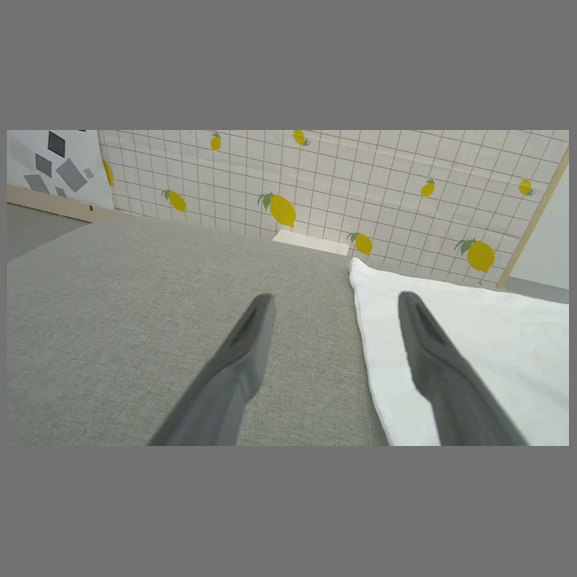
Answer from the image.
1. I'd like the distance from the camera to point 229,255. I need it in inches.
16 in
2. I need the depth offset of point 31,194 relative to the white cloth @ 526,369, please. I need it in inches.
37 in
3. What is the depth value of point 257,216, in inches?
40 in
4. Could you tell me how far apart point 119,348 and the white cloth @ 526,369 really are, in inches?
14 in
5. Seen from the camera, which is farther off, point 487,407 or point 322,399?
point 322,399
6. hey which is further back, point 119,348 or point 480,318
point 480,318
